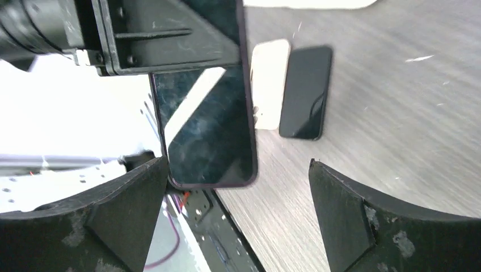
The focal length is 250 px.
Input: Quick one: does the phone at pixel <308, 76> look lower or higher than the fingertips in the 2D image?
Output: higher
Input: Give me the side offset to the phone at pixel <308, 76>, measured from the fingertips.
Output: 106 mm right
